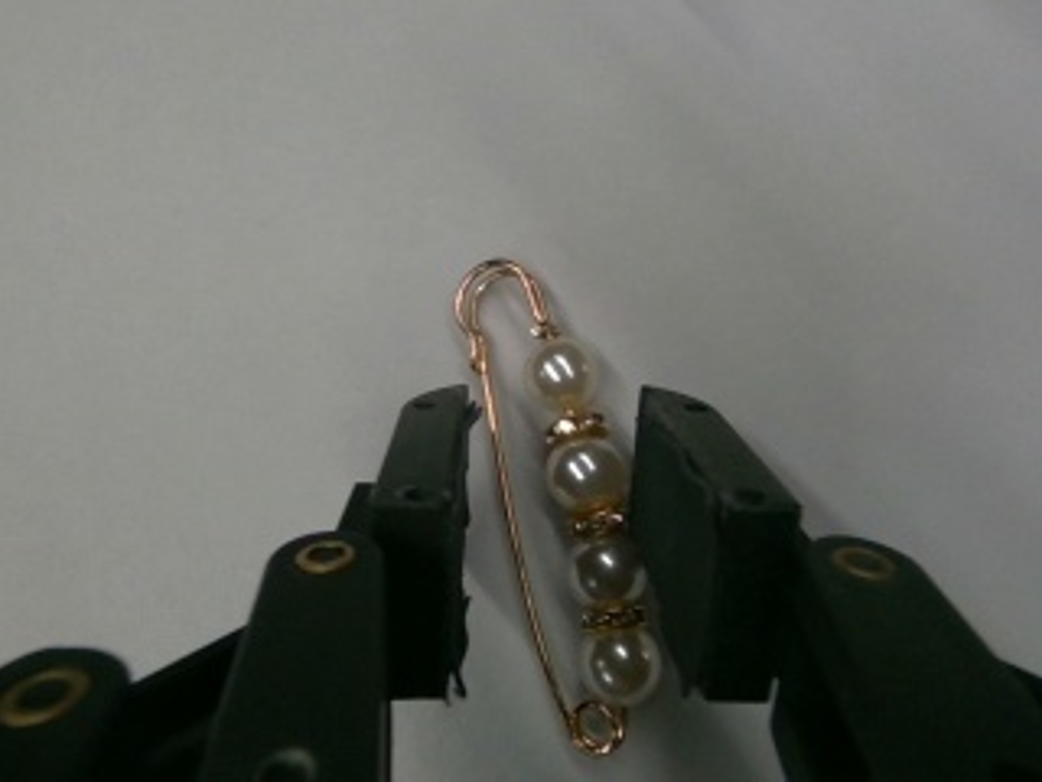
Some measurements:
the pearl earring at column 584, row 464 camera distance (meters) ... 0.093
